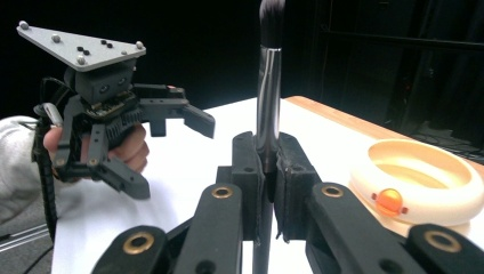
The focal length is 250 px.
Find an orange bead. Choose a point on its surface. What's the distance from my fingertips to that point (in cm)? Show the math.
Where the fingertips would meet: at (261, 151), depth: about 11.2 cm
Orange bead: at (390, 201), depth: about 19.1 cm
Forward = object depth - fingertip depth = 19.1 - 11.2 = 7.9 cm
Right of the fingertips: about 10.7 cm
Down from the fingertips: about 4.4 cm
Straight-line distance = sqrt(forward^2 + right^2 + down^2) = sqrt(7.9^2 + 10.7^2 + 4.4^2) = 14.0 cm
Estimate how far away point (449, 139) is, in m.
1.71
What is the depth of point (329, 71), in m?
1.47
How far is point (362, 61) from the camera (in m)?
1.39
